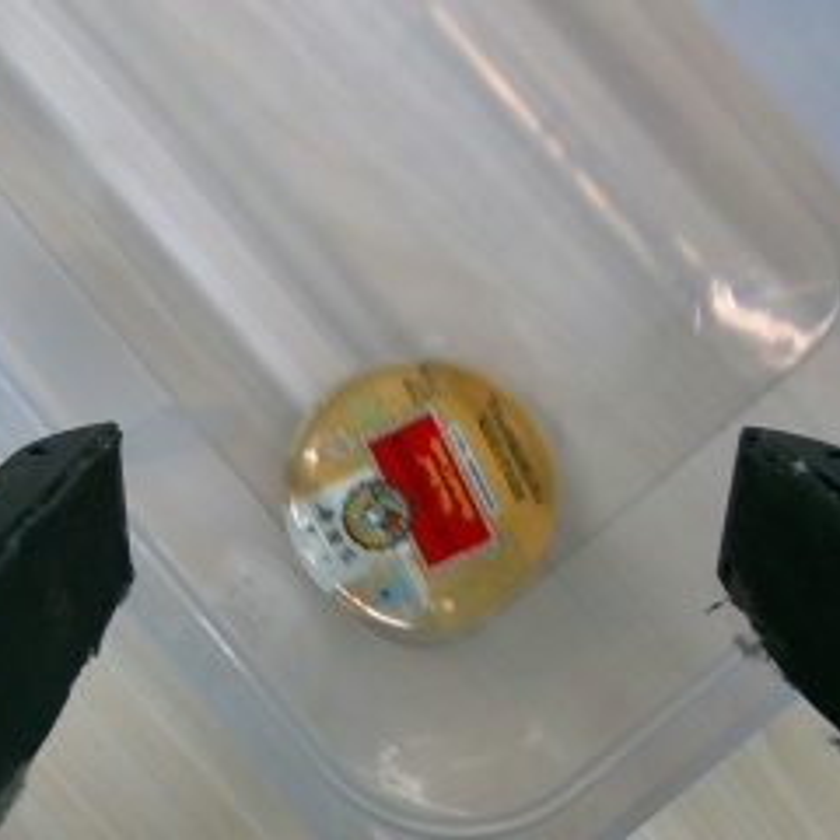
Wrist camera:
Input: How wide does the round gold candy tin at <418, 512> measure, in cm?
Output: Around 6.8 centimetres, I'd say.
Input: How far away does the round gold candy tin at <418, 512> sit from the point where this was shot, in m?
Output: 0.192 metres from the camera.
